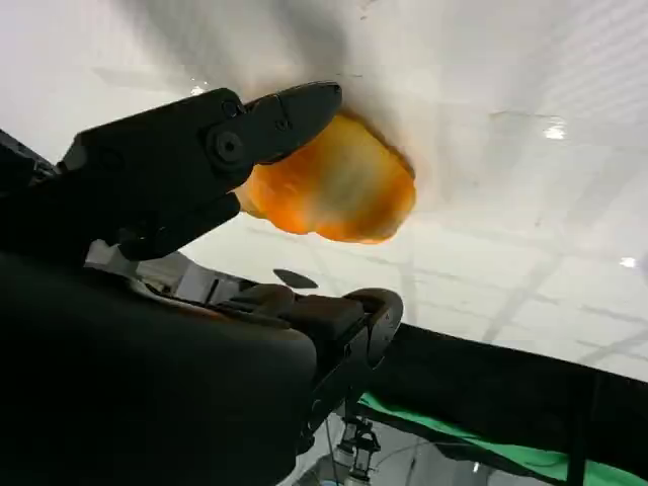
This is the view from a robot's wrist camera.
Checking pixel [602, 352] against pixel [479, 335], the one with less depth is pixel [602, 352].
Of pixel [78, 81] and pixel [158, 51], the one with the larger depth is pixel [78, 81].
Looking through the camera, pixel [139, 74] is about 19.9 cm away.
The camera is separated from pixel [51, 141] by 32.8 cm.
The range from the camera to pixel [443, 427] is 72.4 cm.
